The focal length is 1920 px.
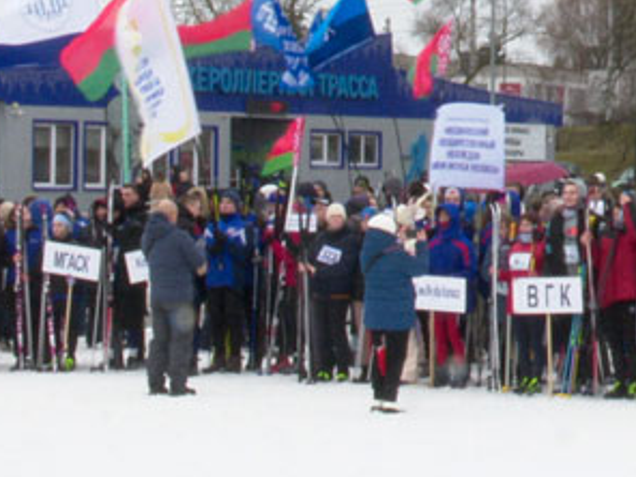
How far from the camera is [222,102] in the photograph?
50.7 metres

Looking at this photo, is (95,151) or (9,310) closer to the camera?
(9,310)

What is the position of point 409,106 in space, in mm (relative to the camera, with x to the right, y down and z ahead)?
(2665, -3863, 56010)

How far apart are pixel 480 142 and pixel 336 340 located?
2.45 m

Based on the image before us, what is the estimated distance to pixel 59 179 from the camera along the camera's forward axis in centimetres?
4669

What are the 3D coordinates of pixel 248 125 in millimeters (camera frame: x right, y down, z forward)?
(-1914, -3107, 53077)

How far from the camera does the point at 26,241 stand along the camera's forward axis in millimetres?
21210

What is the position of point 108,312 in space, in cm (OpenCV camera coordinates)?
(-221, 78, 2054)

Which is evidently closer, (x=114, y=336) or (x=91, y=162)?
(x=114, y=336)

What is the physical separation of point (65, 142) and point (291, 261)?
1097 inches

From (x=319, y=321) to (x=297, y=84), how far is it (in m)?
5.97

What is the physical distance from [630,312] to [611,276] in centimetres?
37

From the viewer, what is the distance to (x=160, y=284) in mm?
17572

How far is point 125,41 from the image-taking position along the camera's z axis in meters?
21.3

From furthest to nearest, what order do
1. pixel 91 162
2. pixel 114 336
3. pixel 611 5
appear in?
pixel 611 5 → pixel 91 162 → pixel 114 336

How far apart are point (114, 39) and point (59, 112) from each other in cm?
2480

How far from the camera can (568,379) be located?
1775cm

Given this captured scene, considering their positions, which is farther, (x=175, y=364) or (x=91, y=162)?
(x=91, y=162)

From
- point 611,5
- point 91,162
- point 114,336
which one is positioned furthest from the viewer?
point 611,5

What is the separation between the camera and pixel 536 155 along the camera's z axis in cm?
4221

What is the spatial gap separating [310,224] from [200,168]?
30432 millimetres

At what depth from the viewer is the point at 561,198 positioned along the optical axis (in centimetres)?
1797

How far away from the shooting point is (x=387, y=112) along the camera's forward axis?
55248mm
